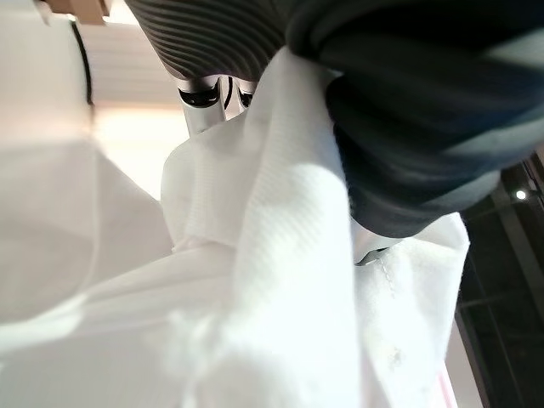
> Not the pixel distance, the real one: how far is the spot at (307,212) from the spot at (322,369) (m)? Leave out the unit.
0.038
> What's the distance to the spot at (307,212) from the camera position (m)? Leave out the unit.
0.061
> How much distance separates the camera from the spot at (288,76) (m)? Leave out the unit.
0.061
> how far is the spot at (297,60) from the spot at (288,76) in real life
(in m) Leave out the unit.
0.004
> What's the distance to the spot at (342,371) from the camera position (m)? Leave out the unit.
0.066
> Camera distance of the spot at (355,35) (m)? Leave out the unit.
0.046
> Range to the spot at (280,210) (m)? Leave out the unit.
0.061
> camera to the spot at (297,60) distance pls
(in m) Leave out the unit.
0.061
